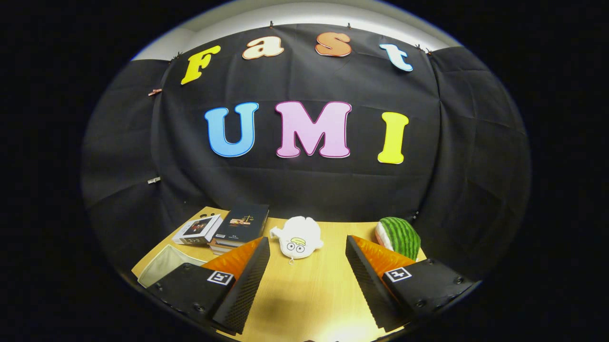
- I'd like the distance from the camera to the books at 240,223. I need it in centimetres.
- 53.1 centimetres
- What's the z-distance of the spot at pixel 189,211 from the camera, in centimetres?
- 89.7 centimetres
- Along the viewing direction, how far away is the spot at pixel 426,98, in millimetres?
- 622 millimetres
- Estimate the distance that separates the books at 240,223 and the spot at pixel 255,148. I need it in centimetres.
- 43.3 centimetres
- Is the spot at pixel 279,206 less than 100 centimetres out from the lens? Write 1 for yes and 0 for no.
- 1
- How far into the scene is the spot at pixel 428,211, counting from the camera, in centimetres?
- 79.8 centimetres
